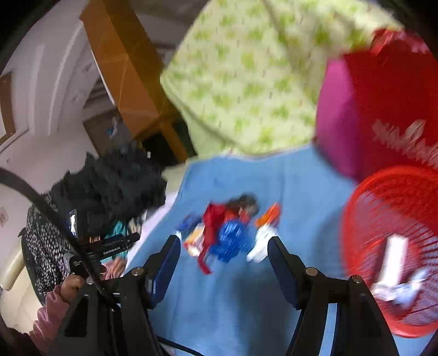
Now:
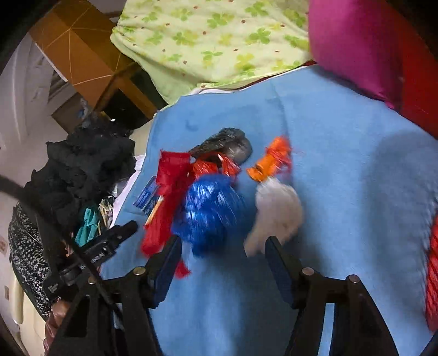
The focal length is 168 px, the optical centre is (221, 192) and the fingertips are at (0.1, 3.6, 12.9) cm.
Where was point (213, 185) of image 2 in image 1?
[236, 225]
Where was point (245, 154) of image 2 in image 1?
[255, 211]
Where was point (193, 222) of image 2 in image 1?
[222, 242]
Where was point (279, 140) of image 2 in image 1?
[275, 206]
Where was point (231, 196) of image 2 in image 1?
[244, 232]
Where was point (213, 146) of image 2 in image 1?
[237, 203]
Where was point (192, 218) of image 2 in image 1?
[222, 240]
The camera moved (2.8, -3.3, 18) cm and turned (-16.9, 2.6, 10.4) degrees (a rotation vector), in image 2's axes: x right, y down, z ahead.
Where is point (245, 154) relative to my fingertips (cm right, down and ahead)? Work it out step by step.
Same point in image 1: (255, 211)
Lens distortion: small
Without the rotation = (255, 211) rotated by (16.9, -2.6, -10.4) degrees = (246, 155)
Parallax in x = 246 - 245 = 1 px, too small to triangulate
Depth by eye: about 25.8 cm
Right of the camera = (x - centre x) * depth / focal length = (245 - 221) * 25.8 / 168 = 3.7 cm
Down from the camera = (y - centre y) * depth / focal length = (154 - 192) * 25.8 / 168 = -5.8 cm
Offset = (right, down, depth) - fingertips = (3.7, -5.8, 25.8) - (0.1, 3.6, 12.9) = (3.6, -9.4, 12.9) cm
Between the fingers? no
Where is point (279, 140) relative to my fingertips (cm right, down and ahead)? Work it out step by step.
Same point in image 1: (275, 206)
Lens distortion: too large to triangulate
Depth by eye: about 21.3 cm
Right of the camera: about 7.9 cm
Down from the camera: about -7.1 cm
Offset = (right, down, depth) - fingertips = (7.9, -7.1, 21.3) - (0.1, 3.6, 12.9) = (7.8, -10.7, 8.4) cm
Between the fingers? no
